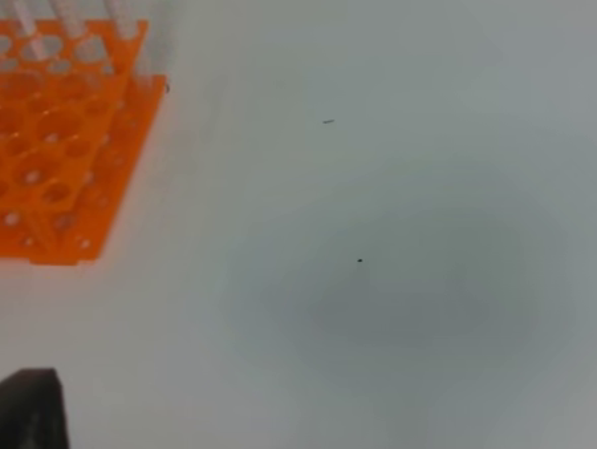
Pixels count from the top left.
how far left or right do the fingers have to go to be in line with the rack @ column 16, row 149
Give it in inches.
7.9 inches to the left
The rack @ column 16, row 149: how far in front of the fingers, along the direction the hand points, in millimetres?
Approximately 367 millimetres
